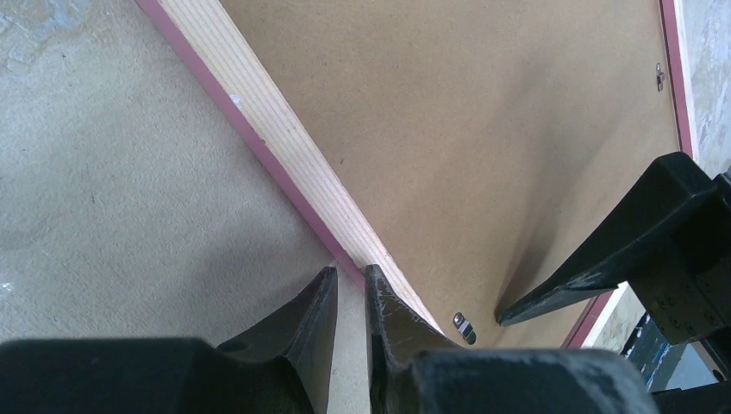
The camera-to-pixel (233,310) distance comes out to 0.141 m.
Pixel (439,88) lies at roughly 0.180 m from the camera.
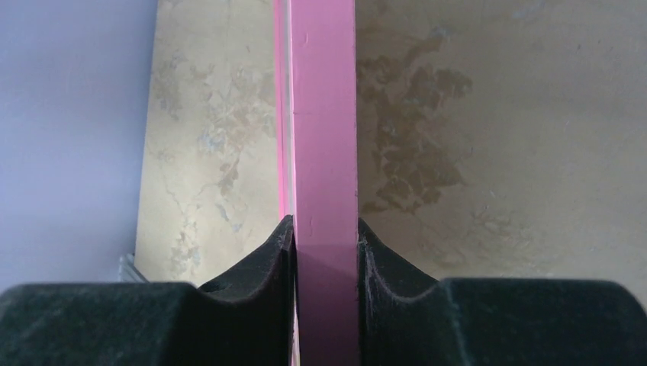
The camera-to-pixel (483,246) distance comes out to 0.302 m.
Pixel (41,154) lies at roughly 0.599 m from the camera.
